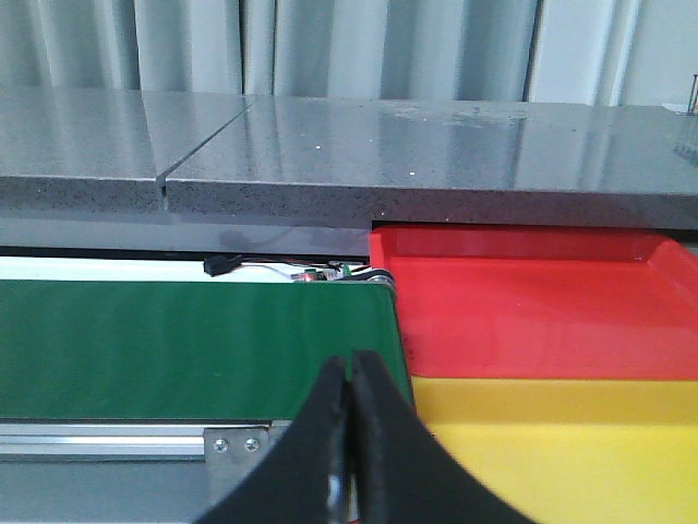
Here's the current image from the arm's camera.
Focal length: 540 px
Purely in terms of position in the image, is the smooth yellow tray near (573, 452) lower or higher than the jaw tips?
Lower
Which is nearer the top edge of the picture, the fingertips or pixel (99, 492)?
The fingertips
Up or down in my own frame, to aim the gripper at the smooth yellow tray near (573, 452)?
Down
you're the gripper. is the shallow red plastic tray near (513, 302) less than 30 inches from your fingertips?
Yep
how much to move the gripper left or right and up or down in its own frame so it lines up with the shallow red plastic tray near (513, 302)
Right by 6.2 inches, down by 6.3 inches
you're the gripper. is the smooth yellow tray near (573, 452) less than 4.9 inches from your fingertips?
Nope
